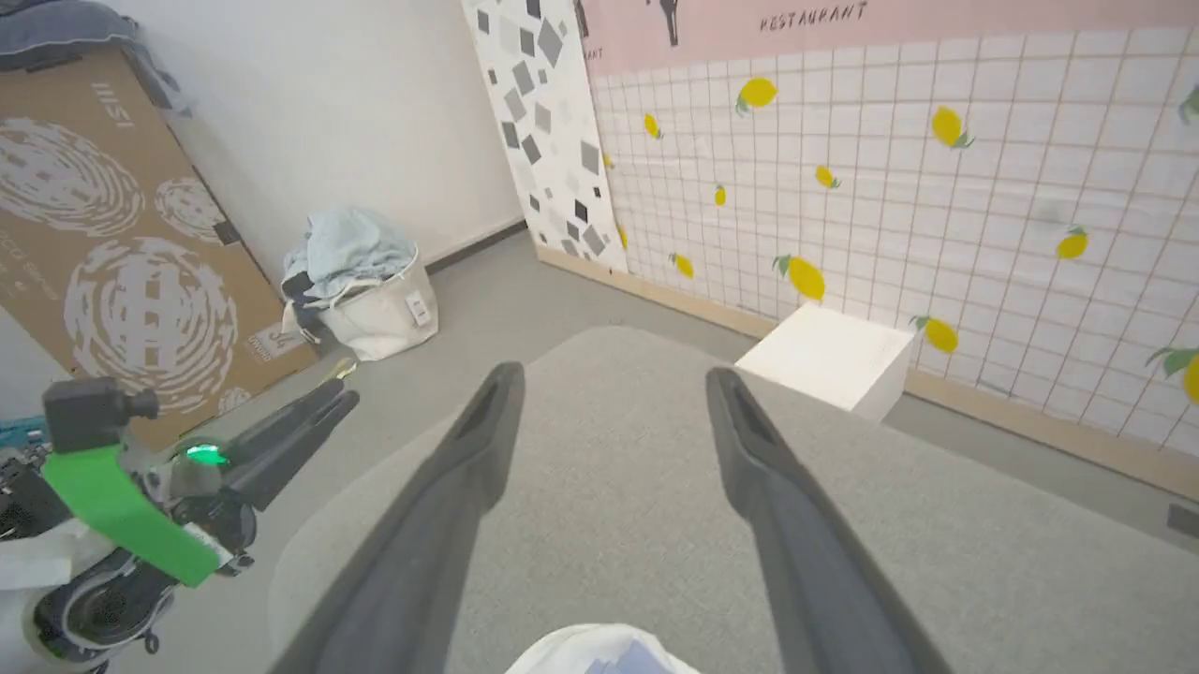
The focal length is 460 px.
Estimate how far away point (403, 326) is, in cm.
139.7
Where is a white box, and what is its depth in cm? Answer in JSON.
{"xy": [835, 357], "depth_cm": 78.1}
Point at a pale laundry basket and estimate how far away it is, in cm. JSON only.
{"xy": [380, 321], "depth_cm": 136.2}
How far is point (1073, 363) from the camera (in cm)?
61.9
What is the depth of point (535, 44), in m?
1.139
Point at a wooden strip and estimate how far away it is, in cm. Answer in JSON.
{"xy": [1117, 450], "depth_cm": 61.7}
